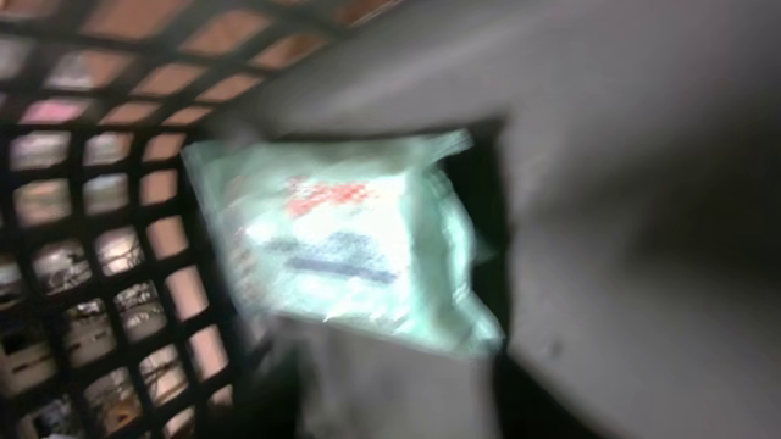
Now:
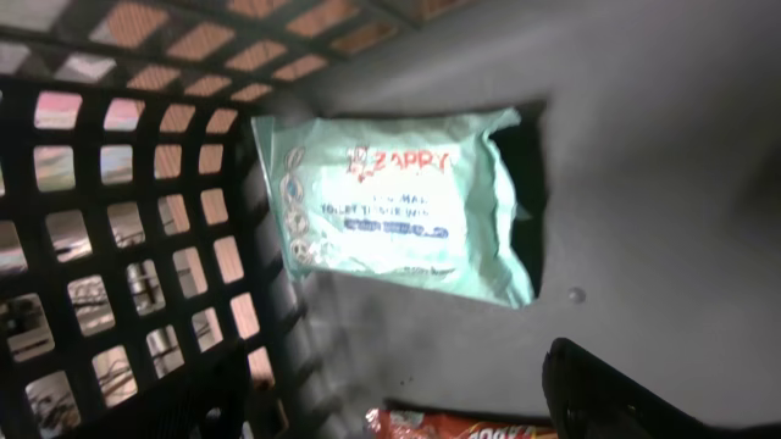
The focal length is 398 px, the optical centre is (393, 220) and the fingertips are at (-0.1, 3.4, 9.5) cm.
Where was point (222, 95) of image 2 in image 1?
[152, 122]
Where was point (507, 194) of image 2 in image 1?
[461, 232]
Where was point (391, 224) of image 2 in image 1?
[334, 266]
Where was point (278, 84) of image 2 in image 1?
[216, 105]
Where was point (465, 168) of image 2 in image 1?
[406, 204]
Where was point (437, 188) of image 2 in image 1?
[377, 227]
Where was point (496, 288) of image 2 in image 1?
[455, 340]
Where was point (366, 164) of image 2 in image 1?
[303, 197]
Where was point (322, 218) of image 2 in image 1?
[266, 256]
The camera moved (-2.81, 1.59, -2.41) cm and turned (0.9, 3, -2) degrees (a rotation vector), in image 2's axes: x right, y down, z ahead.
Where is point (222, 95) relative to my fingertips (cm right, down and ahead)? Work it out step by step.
In image 1: (152, 122)
Lens distortion: small
With the camera's turn undone = (152, 122) rotated by (-0.9, -3, 2) degrees = (127, 116)
Shift in x = 127 - 222 = -95 px
Pixels from centre = 127 - 393 = -266 px
Depth = (focal length × move right - pixels from centre × move ahead) / shift = (398 × (-2.81) - (-266) × (-2.41)) / (-95) = (-1118.38 - 641.06) / (-95) = -1759.44 / (-95) = 18.5 cm
Right of the camera = (x - centre x) × depth / focal length = (222 - 393) × 18.5 / 398 = -7.9 cm
Down from the camera = (y - centre y) × depth / focal length = (95 - 220) × 18.5 / 398 = -5.8 cm
Offset = (right, down, depth) - fingertips = (-7.9, -5.8, 18.5) - (-0.1, 3.4, 9.5) = (-7.8, -9.2, 9.0) cm
If I closed now, would that point be between the fingertips? no
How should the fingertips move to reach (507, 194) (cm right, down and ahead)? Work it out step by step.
In image 1: (461, 232)
Lens distortion: small
With the camera's turn undone = (461, 232) rotated by (-0.9, -3, 2) degrees = (439, 240)
Shift in x = 439 - 507 = -68 px
Pixels from centre = 439 - 393 = 46 px
Depth = (focal length × move right - pixels from centre × move ahead) / shift = (398 × (-2.81) - 46 × (-2.41)) / (-68) = (-1118.38 - (-110.86)) / (-68) = -1007.52 / (-68) = 14.8 cm
Right of the camera = (x - centre x) × depth / focal length = (507 - 393) × 14.8 / 398 = 4.2 cm
Down from the camera = (y - centre y) × depth / focal length = (194 - 220) × 14.8 / 398 = -1.0 cm
Offset = (right, down, depth) - fingertips = (4.2, -1.0, 14.8) - (-0.1, 3.4, 9.5) = (4.3, -4.4, 5.3) cm
If I closed now, would that point be between the fingertips? no
